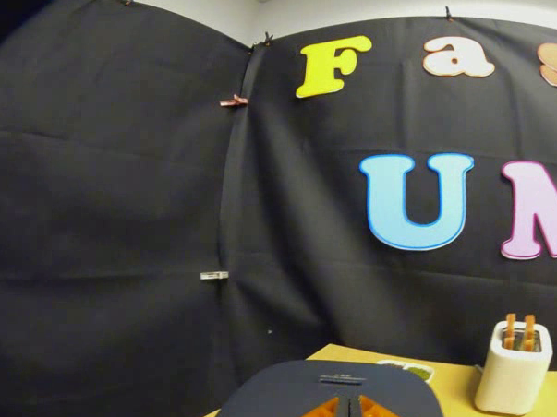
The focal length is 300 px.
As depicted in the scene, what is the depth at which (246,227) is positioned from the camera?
1065 mm

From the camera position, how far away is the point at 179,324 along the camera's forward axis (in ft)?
2.812

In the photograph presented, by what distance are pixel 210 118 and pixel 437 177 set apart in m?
0.811

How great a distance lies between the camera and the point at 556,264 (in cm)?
50.5

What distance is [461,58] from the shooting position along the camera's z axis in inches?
28.75

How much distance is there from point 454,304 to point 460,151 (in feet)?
1.632

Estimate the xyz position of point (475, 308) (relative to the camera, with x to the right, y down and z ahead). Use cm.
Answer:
(52.0, 29.2, 61.4)

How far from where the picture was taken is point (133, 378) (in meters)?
0.671

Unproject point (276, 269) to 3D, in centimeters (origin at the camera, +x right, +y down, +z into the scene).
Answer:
(-0.9, 23.3, 97.7)

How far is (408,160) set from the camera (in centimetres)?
78.9

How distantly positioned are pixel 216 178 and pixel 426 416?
101.1 cm

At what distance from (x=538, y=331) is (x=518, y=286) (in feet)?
0.669

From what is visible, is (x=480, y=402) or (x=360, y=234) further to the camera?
(x=360, y=234)

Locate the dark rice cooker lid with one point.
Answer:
[329,385]

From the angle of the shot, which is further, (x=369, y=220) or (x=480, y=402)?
(x=369, y=220)

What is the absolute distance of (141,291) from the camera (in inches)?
30.72

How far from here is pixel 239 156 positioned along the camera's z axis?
1.110 meters

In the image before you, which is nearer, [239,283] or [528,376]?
[528,376]
